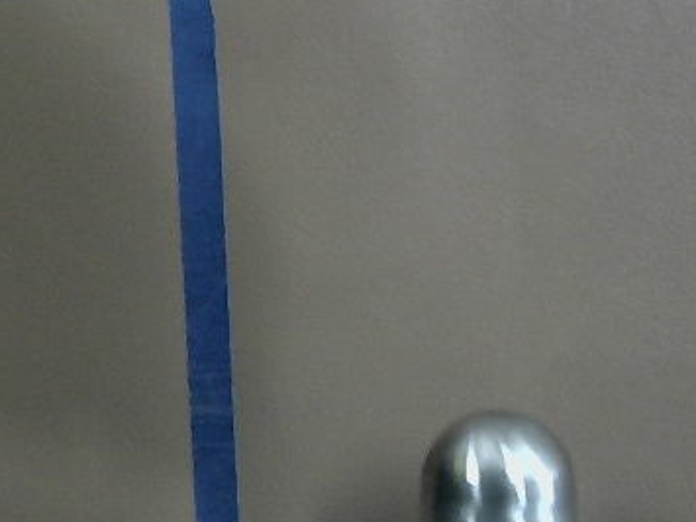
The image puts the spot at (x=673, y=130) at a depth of 165 millimetres.
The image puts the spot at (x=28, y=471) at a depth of 209 millimetres.
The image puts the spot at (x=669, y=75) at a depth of 164 millimetres.
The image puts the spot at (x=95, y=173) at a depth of 197 millimetres.
